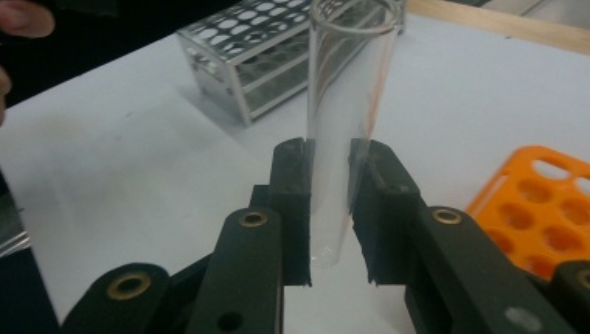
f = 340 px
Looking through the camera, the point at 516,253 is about 0.158 m away.
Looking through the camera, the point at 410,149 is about 0.282 m away.
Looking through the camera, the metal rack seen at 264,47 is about 0.303 m away.
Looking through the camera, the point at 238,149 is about 0.316 m away.
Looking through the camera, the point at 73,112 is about 0.407 m away.
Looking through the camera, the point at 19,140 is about 0.383 m away.
